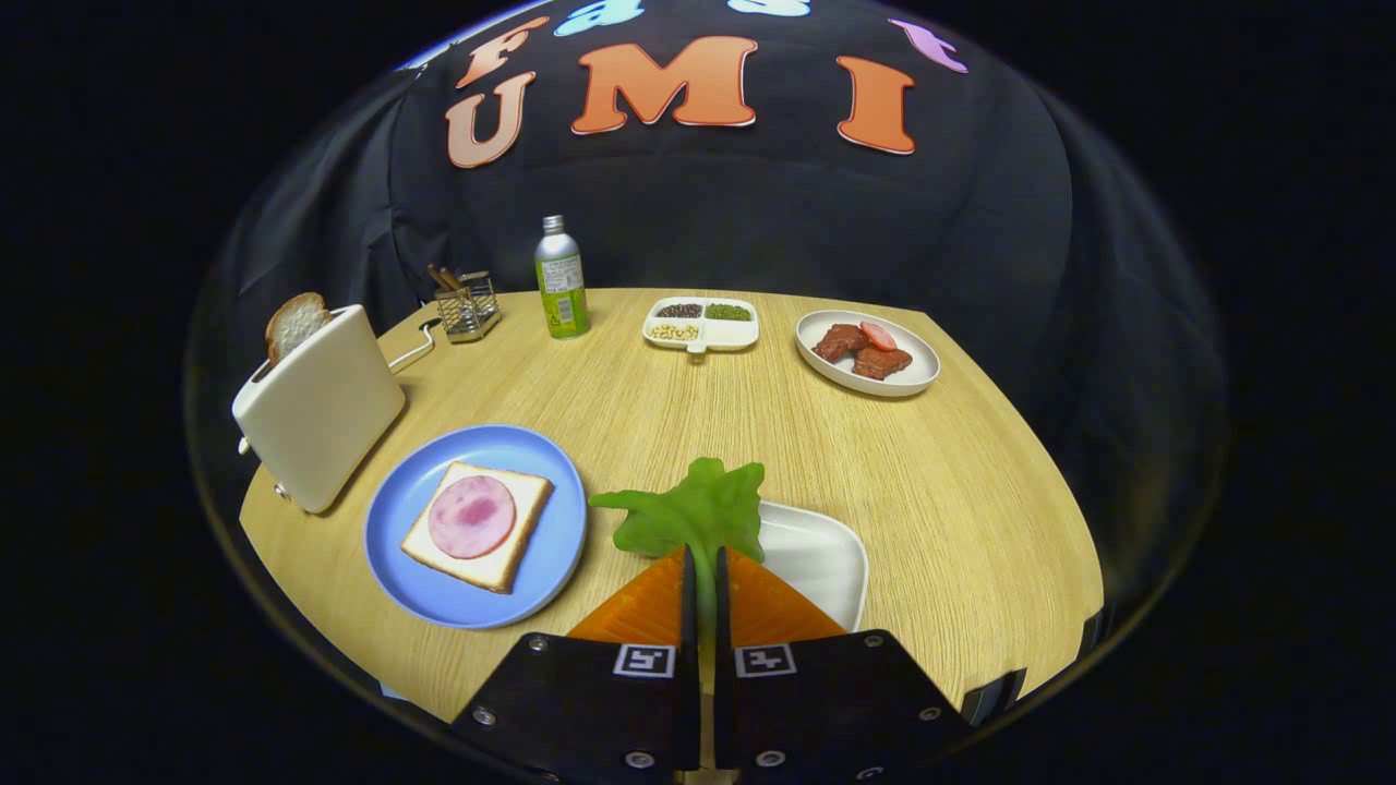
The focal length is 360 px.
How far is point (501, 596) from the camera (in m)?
0.176
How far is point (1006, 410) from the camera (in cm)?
36.9
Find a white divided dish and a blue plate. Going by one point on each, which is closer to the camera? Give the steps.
White divided dish: pixel (724, 334), depth: about 47.2 cm
Blue plate: pixel (506, 448), depth: about 28.2 cm
Depths: 28.2 < 47.2
Closer to the camera: blue plate
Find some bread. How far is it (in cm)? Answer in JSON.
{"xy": [486, 570], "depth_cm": 17.8}
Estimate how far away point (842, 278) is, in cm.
65.9
